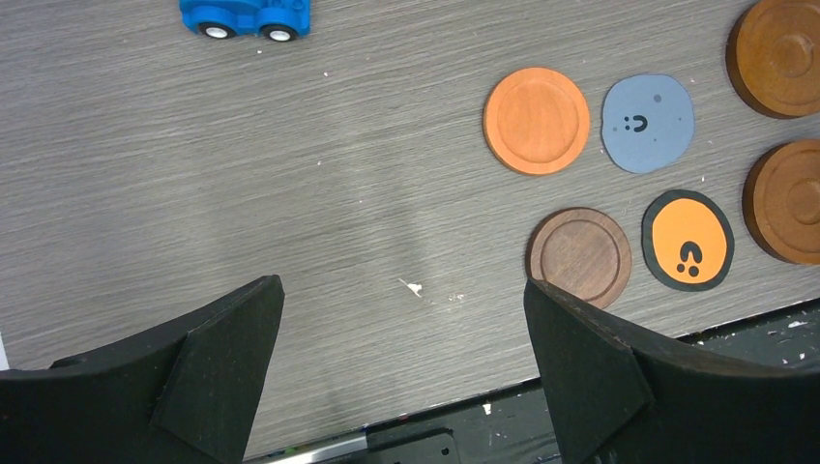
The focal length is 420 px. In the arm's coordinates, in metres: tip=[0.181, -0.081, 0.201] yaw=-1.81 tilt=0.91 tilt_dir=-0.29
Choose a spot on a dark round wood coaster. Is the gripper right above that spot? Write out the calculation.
Dark round wood coaster: pixel (579, 253)
Where the gripper would land: (389, 263)
Offset right in the image ≈ 0.159 m
Offset up in the image ≈ 0.008 m
Image right, in the arm's axes = (cos(yaw), sin(yaw)) = (cos(-1.81), sin(-1.81)) = (-0.237, -0.972)
Image up, in the arm's axes = (-sin(yaw), cos(yaw)) = (0.972, -0.237)
Move = offset right × image right + offset up × image up = 0.159 × (-0.237, -0.972) + 0.008 × (0.972, -0.237) = (-0.030, -0.156) m
New position = tip + move = (0.181, -0.081) + (-0.030, -0.156) = (0.151, -0.237) m
Length of the move = √((-0.030)² + (-0.156)²) = 0.159 m
Lined up (within 0.02 m)? 0.159 ≥ 0.02, so no
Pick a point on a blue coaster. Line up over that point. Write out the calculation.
Blue coaster: pixel (647, 126)
Where the gripper would land: (389, 263)
Offset right in the image ≈ 0.222 m
Offset up in the image ≈ 0.117 m
Image right, in the arm's axes = (cos(yaw), sin(yaw)) = (cos(-1.81), sin(-1.81)) = (-0.237, -0.972)
Image up, in the arm's axes = (-sin(yaw), cos(yaw)) = (0.972, -0.237)
Move = offset right × image right + offset up × image up = 0.222 × (-0.237, -0.972) + 0.117 × (0.972, -0.237) = (0.061, -0.244) m
New position = tip + move = (0.181, -0.081) + (0.061, -0.244) = (0.242, -0.325) m
Length of the move = √(0.061² + (-0.244)²) = 0.252 m
Lined up already (within 0.02 m)? 0.252 ≥ 0.02, so no
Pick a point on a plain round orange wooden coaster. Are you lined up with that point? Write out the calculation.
Plain round orange wooden coaster: pixel (537, 110)
Where the gripper would land: (389, 263)
Offset right in the image ≈ 0.122 m
Offset up in the image ≈ 0.127 m
Image right, in the arm's axes = (cos(yaw), sin(yaw)) = (cos(-1.81), sin(-1.81)) = (-0.237, -0.972)
Image up, in the arm's axes = (-sin(yaw), cos(yaw)) = (0.972, -0.237)
Move = offset right × image right + offset up × image up = 0.122 × (-0.237, -0.972) + 0.127 × (0.972, -0.237) = (0.095, -0.149) m
New position = tip + move = (0.181, -0.081) + (0.095, -0.149) = (0.276, -0.230) m
Length of the move = √(0.095² + (-0.149)²) = 0.177 m
Lined up (within 0.02 m)? 0.177 ≥ 0.02, so no
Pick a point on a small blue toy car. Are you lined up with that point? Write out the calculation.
Small blue toy car: pixel (223, 19)
Where the gripper would land: (389, 263)
Offset right in the image ≈ -0.124 m
Offset up in the image ≈ 0.183 m
Image right, in the arm's axes = (cos(yaw), sin(yaw)) = (cos(-1.81), sin(-1.81)) = (-0.237, -0.972)
Image up, in the arm's axes = (-sin(yaw), cos(yaw)) = (0.972, -0.237)
Move = offset right × image right + offset up × image up = -0.124 × (-0.237, -0.972) + 0.183 × (0.972, -0.237) = (0.207, 0.077) m
New position = tip + move = (0.181, -0.081) + (0.207, 0.077) = (0.388, -0.004) m
Length of the move = √(0.207² + 0.077²) = 0.221 m
Lined up (within 0.02 m)? 0.221 ≥ 0.02, so no
